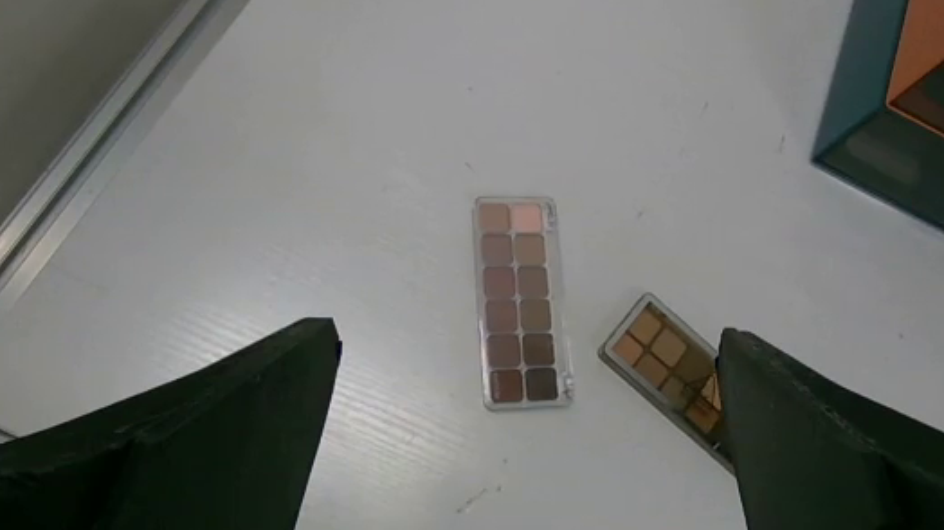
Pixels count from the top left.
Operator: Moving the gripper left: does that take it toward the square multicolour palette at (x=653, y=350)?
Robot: no
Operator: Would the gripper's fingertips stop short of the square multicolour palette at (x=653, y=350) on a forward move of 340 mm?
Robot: no
